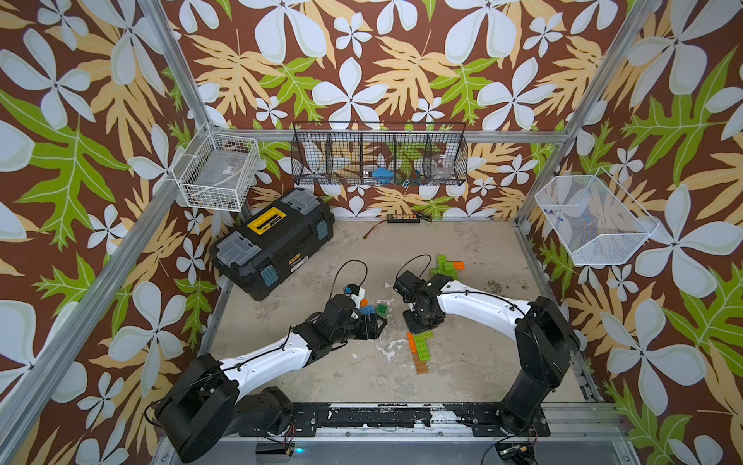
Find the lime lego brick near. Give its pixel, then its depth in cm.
(422, 347), 86.9 cm
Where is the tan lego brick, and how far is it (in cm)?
(422, 369), 84.2 cm
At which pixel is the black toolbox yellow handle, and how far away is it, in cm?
(263, 250), 89.5 cm
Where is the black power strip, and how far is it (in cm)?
(391, 217), 123.1 cm
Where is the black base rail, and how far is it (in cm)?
(480, 420), 75.5 cm
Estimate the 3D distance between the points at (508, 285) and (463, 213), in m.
0.376
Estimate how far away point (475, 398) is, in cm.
79.7
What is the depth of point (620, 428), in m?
0.754
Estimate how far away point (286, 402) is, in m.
0.671
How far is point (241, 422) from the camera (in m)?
0.534
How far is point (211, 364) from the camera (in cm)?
45.5
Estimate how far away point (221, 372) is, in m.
0.453
